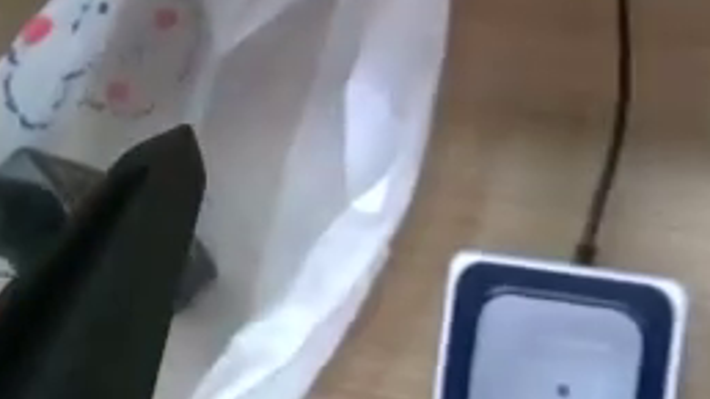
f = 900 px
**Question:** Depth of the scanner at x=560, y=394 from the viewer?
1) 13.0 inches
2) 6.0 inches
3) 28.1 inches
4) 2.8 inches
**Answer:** 1) 13.0 inches

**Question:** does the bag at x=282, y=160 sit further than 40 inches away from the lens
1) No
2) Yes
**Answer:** 1) No

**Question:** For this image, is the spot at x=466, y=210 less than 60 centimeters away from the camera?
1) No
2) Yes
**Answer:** 2) Yes

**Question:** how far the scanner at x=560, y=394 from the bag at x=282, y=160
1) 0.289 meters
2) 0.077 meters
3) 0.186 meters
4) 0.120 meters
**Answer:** 3) 0.186 meters

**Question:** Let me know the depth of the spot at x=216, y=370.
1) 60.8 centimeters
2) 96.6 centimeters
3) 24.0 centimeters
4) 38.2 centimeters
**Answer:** 4) 38.2 centimeters

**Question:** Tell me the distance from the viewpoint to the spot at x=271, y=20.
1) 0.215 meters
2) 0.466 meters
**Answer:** 2) 0.466 meters

